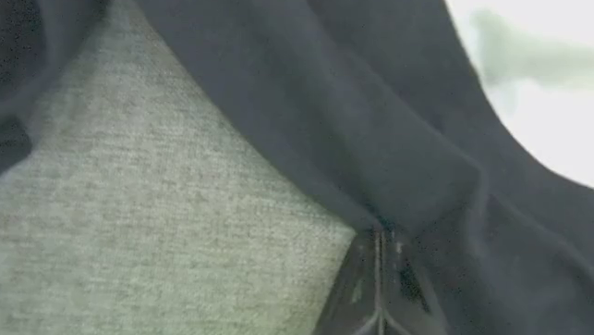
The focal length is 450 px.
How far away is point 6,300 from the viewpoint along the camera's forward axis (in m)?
0.104

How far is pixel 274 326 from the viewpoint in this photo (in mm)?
100

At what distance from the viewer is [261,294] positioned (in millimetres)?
103

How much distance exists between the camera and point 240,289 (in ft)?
0.342
